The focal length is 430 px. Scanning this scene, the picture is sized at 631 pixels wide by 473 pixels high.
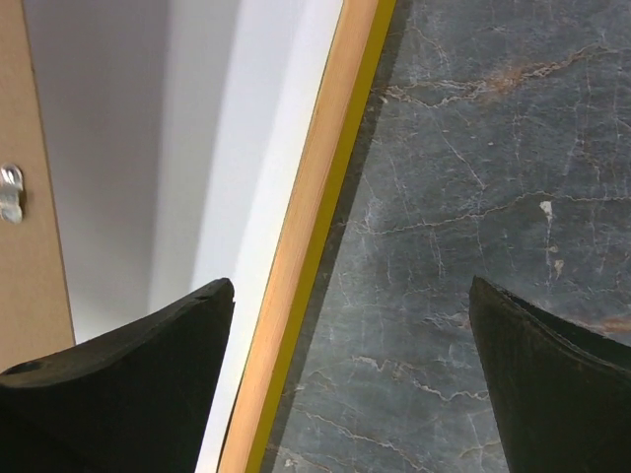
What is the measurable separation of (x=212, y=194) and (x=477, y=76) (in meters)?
0.144

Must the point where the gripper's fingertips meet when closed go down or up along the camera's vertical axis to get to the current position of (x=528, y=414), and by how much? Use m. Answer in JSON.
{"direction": "down", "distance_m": 0.024}

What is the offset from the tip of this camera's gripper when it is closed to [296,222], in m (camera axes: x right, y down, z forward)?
(-0.021, -0.024, 0.055)

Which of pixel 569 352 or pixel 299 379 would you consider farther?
pixel 299 379

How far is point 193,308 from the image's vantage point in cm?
11.7

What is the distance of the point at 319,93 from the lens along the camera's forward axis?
194mm

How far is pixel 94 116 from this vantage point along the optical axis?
257mm

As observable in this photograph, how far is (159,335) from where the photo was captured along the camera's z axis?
9.8cm

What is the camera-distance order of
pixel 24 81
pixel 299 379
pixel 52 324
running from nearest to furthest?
pixel 24 81 → pixel 52 324 → pixel 299 379

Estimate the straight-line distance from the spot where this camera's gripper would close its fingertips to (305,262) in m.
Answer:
0.059

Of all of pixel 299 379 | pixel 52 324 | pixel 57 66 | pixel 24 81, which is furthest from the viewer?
pixel 57 66

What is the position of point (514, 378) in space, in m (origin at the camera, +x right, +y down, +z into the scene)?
(0.050, 0.036, 0.103)

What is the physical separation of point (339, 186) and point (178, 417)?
125 millimetres

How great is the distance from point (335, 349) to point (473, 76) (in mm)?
143

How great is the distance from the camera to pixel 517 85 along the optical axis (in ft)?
0.555

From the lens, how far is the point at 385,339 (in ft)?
0.667

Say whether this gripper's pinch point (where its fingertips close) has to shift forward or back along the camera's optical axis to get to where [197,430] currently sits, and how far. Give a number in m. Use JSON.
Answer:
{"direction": "back", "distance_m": 0.030}

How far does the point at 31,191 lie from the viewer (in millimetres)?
179

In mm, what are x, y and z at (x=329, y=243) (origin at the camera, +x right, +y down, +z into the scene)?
(7, 4, 210)

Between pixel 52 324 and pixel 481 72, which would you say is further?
pixel 52 324

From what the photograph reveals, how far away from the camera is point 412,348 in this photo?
0.198 m

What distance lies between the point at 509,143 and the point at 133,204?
206mm

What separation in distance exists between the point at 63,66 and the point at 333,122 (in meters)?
0.175

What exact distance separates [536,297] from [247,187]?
0.147 metres

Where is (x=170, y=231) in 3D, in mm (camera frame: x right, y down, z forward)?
(-81, -3, 248)

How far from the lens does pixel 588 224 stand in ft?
0.535

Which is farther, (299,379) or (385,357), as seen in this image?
(299,379)
